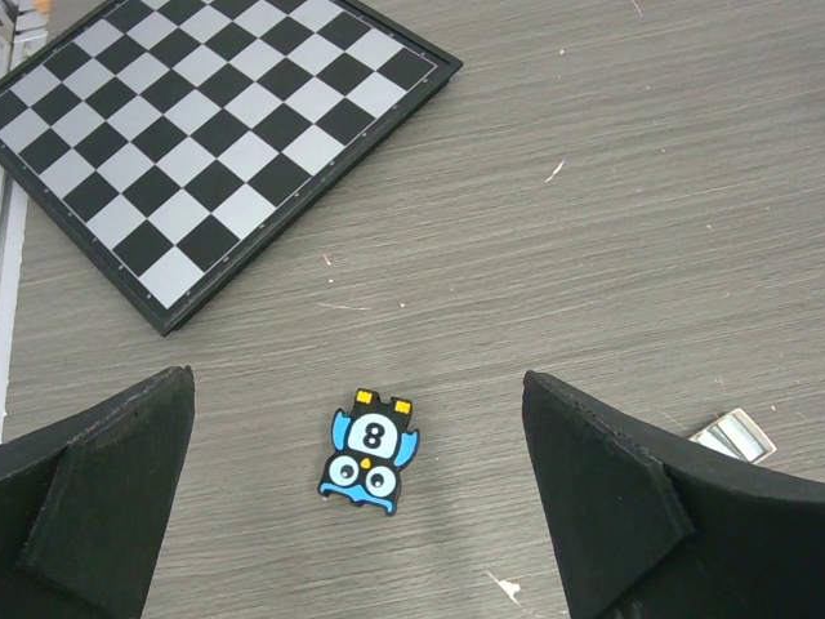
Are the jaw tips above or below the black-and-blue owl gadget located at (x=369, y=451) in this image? Above
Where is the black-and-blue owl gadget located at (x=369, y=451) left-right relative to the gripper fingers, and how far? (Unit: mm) right 5
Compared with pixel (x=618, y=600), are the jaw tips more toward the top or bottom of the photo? Top
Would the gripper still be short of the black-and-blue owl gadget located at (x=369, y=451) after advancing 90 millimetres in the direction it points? No
